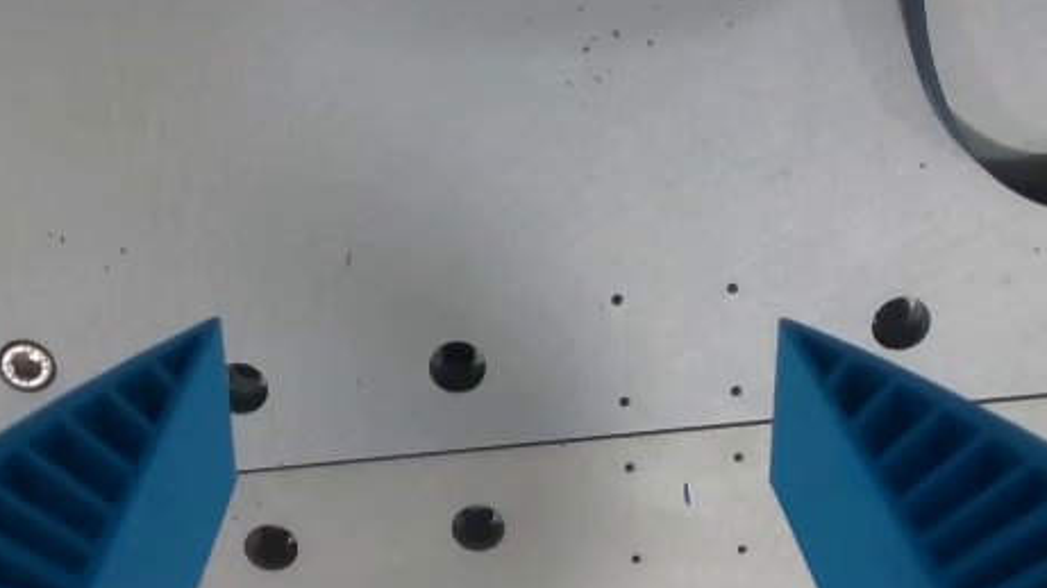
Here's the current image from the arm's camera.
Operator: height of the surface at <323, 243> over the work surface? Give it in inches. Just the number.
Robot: 0.0
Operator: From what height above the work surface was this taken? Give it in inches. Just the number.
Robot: 15.5
